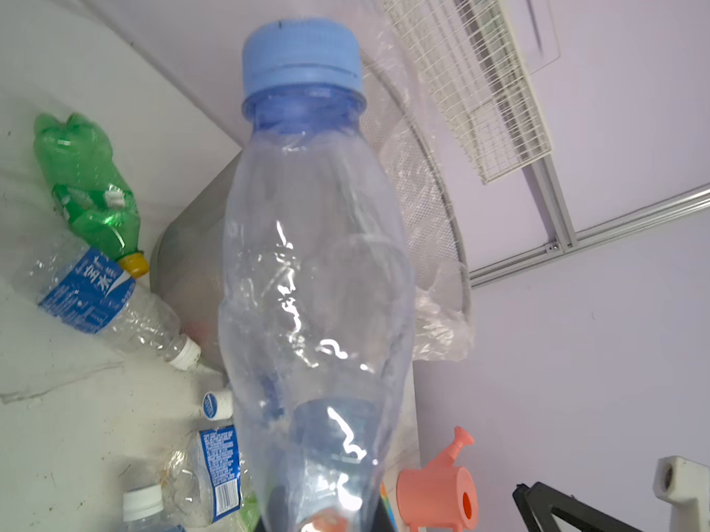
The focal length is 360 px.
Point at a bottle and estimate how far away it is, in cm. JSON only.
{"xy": [70, 278], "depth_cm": 28.9}
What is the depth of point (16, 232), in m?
0.318
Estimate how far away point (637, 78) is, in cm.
51.2
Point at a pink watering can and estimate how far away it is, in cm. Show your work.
Location: (438, 501)
Endpoints: (397, 492), (475, 487)
Span in the image = sqrt((475 - 397)^2 + (492 - 487)^2) = 78 px
Physical span: about 14.1 cm
Depth = focal length * physical span / span in the image = 360 * 14.1 / 78 = 65.1 cm
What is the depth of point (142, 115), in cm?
46.0
